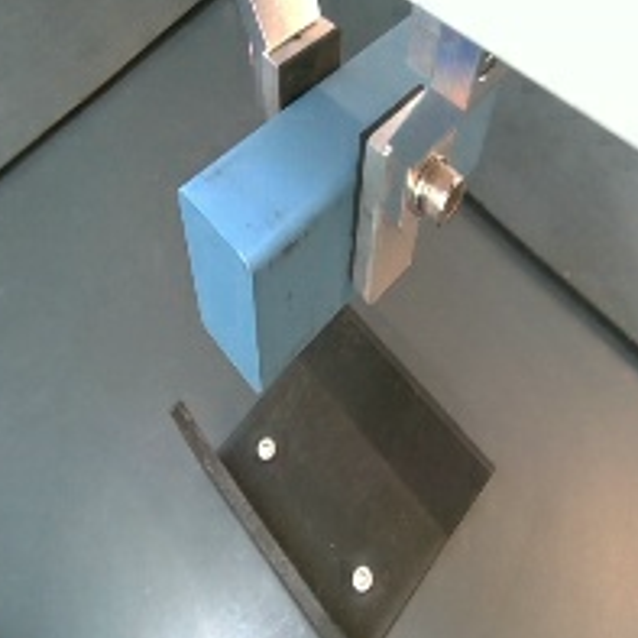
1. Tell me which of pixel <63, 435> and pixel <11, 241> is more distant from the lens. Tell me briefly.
Of the pair pixel <63, 435> and pixel <11, 241>, the one farther out is pixel <11, 241>.
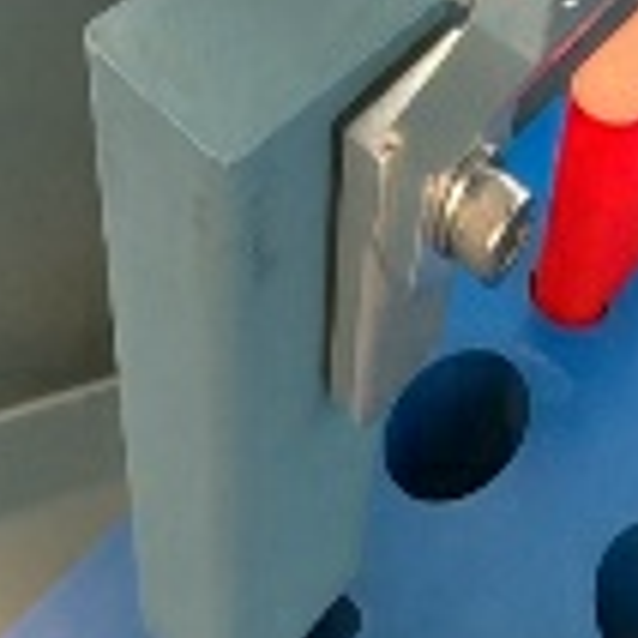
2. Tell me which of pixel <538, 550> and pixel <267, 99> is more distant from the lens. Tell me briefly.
Of the pair pixel <538, 550> and pixel <267, 99>, the one farther out is pixel <538, 550>.
